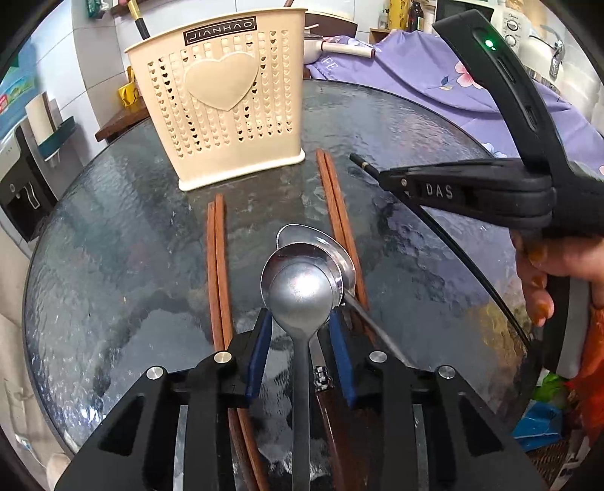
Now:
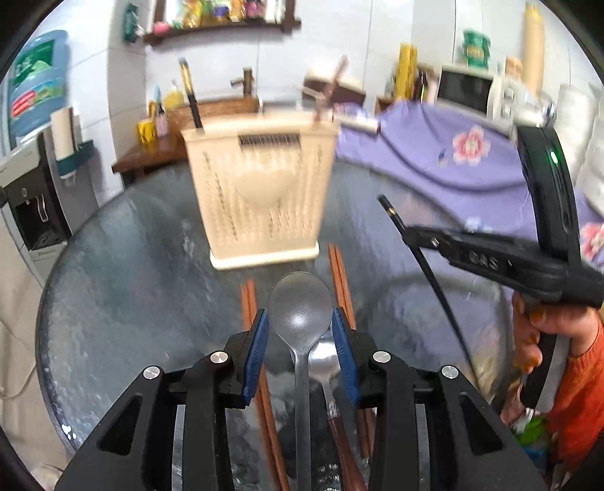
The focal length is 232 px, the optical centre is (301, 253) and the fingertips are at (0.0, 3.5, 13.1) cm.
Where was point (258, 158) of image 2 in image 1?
[209, 51]
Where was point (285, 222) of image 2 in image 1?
[256, 125]
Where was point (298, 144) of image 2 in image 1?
[255, 28]
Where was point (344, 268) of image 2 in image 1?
[335, 174]
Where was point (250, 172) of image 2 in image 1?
[202, 69]
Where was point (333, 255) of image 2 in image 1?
[321, 159]
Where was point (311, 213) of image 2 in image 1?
[286, 111]
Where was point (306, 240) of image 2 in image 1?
[286, 146]
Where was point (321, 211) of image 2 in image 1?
[300, 108]
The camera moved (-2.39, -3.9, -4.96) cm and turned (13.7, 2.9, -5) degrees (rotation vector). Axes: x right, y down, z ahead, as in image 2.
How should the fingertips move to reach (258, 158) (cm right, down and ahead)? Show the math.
Same point in image 1: (209, 51)
Lens distortion: too large to triangulate
Estimated depth ~ 18.8 cm
Right of the camera ~ -3.7 cm
Down from the camera ~ -8.4 cm
Offset = (right, down, depth) - fingertips = (-3.7, -8.4, 18.8) - (0.0, 3.5, 13.1) = (-3.7, -11.9, 5.7) cm
Between the fingers? no
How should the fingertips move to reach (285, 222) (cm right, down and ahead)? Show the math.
Same point in image 1: (256, 125)
Lens distortion: too large to triangulate
Estimated depth ~ 24.7 cm
Right of the camera = (x - centre x) * depth / focal length = (285 - 301) * 24.7 / 232 = -1.7 cm
Down from the camera = (y - centre y) * depth / focal length = (222 - 253) * 24.7 / 232 = -3.3 cm
Offset = (right, down, depth) - fingertips = (-1.7, -3.3, 24.7) - (0.0, 3.5, 13.1) = (-1.7, -6.8, 11.6) cm
Between the fingers? no
